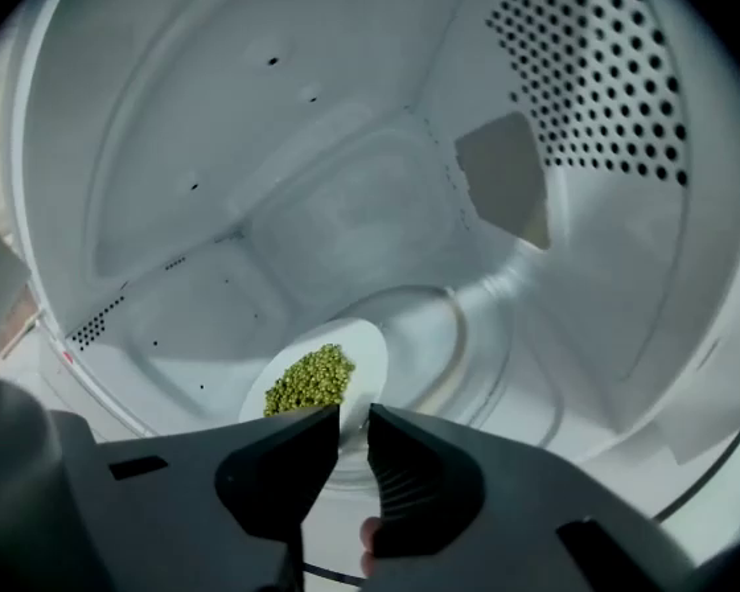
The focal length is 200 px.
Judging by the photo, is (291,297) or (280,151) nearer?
(280,151)

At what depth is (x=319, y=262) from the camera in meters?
0.300

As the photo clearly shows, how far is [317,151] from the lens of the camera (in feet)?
0.725

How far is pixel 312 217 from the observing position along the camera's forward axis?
10.69 inches

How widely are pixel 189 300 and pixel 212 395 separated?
0.116 metres

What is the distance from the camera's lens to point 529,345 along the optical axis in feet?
0.358

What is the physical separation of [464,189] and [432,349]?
0.522ft

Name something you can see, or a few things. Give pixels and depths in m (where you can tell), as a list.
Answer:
- plate (368, 346)
- microwave (331, 225): 0.273 m

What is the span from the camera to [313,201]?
0.858 feet

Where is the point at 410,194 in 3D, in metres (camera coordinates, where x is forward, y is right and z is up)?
(0.243, 0.052, 0.130)

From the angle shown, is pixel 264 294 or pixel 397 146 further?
pixel 264 294

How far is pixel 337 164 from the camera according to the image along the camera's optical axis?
235 mm

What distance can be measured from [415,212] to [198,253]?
0.939 ft

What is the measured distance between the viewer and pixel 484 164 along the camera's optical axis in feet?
0.429

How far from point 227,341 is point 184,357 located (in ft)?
0.201

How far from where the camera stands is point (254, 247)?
0.302 m

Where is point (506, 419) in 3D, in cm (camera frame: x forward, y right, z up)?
(8.8, 7.7, -6.7)

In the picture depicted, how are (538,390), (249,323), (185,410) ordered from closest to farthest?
(538,390) < (185,410) < (249,323)
